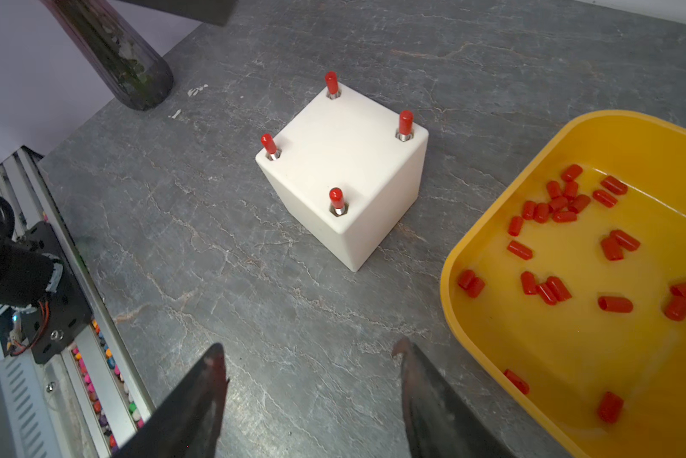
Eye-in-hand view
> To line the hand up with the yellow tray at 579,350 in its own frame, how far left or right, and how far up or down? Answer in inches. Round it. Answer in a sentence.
In the tool frame, pointing the fingers straight at the yellow tray at 579,350 calls for a shift of 9 in right and 5 in down.
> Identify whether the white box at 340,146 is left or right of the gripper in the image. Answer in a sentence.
To line up with the white box at 340,146, the gripper must shift right.
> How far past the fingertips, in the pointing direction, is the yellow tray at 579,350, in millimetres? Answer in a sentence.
The along-axis distance from the fingertips to the yellow tray at 579,350 works out to 96 mm.
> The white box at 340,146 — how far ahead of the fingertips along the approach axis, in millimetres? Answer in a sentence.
In the pointing direction, the distance still to close between the jaws and the white box at 340,146 is 173 mm.
